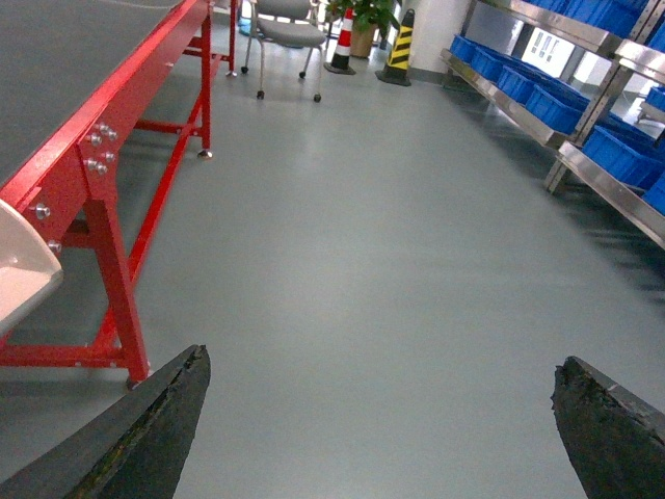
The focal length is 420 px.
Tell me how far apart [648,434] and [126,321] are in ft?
3.569

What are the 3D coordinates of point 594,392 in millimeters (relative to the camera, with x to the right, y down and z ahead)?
(52, 27, 83)

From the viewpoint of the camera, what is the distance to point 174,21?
116.7cm

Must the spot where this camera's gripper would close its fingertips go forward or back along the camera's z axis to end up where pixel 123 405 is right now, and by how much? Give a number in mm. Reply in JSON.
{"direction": "back", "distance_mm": 25}

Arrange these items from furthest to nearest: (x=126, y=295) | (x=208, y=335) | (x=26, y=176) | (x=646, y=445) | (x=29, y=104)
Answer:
(x=208, y=335) → (x=126, y=295) → (x=29, y=104) → (x=26, y=176) → (x=646, y=445)

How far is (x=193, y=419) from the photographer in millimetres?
91

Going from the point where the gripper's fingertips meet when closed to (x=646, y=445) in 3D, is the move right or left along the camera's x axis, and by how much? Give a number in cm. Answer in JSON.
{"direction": "right", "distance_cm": 4.4}

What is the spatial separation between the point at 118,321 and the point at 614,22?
9.176 feet

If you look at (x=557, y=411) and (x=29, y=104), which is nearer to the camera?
(x=557, y=411)

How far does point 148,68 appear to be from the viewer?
93.4 centimetres

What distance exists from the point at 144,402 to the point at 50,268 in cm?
19.1

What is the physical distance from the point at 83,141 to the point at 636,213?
2.264 meters

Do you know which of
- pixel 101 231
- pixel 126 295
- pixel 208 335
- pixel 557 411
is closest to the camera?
pixel 557 411

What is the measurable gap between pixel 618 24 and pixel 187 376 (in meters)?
2.989

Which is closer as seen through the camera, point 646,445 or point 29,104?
point 646,445

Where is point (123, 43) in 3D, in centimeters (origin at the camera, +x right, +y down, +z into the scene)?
(-49.2, -49.4, 94.9)

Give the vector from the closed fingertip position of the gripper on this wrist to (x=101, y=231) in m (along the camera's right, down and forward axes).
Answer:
(-0.453, -0.074, 0.677)

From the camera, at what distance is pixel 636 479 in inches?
2.92

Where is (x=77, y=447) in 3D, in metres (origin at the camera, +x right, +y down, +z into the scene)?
(-0.042, 0.031, 0.067)

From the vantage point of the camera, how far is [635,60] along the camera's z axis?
2.040 m

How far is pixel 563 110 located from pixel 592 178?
1.822ft

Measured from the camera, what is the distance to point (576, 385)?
8.8 cm

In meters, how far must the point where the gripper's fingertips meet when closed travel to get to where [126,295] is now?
0.959

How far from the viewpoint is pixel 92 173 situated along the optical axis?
659 mm

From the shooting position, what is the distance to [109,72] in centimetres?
80.1

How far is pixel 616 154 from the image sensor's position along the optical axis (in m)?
2.125

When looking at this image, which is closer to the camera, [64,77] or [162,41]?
[64,77]
